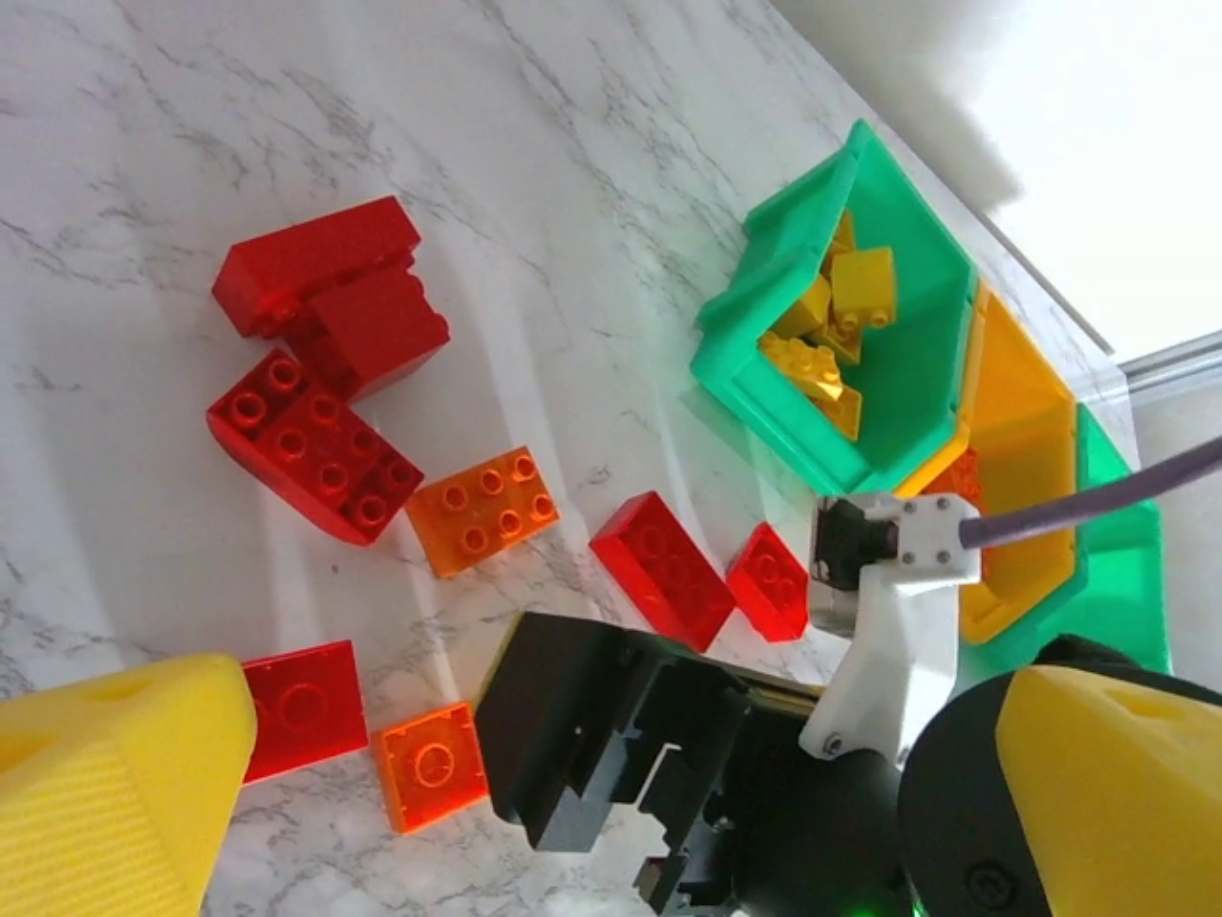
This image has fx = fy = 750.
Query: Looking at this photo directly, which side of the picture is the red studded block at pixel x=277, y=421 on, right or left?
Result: Left
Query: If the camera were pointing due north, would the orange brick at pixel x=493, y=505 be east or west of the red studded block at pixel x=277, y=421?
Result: East
